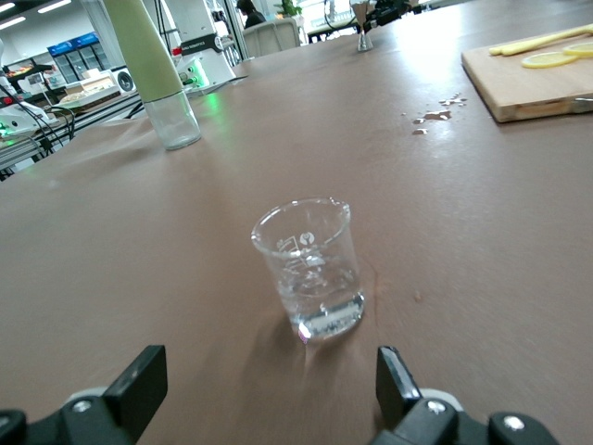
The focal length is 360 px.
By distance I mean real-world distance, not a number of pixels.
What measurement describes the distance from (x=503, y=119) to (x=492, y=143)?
0.156 feet

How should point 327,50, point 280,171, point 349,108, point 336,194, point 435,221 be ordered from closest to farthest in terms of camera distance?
point 435,221
point 336,194
point 280,171
point 349,108
point 327,50

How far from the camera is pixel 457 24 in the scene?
1.019 meters

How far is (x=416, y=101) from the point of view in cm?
49.4

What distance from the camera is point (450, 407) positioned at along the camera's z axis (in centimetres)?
10.3

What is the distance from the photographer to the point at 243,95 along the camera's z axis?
2.967 feet

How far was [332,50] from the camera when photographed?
4.045 feet

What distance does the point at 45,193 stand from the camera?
0.578 metres

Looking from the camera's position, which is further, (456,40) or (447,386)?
(456,40)

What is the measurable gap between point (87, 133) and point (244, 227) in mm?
901

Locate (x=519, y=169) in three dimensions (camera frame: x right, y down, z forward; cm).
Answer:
(17.2, -4.3, 27.8)

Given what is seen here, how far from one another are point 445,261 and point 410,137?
0.214 meters

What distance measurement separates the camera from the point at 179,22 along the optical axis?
1.027 m

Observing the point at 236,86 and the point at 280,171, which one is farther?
the point at 236,86

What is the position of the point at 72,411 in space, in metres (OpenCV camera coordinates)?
(-0.065, 0.053, 0.102)

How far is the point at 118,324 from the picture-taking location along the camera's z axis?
0.788 feet

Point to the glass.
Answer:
(311, 269)

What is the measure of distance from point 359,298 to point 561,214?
141 mm
